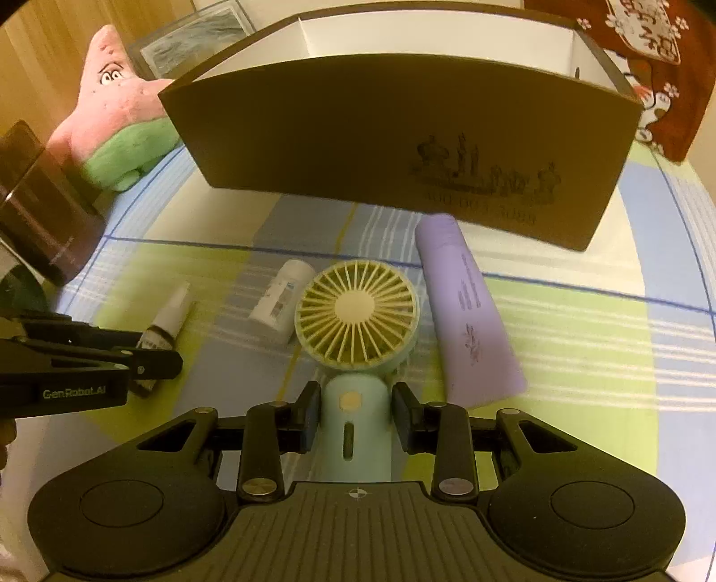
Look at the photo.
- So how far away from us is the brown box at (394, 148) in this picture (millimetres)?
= 188
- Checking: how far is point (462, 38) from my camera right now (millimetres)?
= 270
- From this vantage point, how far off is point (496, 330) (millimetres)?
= 166
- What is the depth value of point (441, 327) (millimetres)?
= 173
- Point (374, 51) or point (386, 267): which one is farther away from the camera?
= point (374, 51)
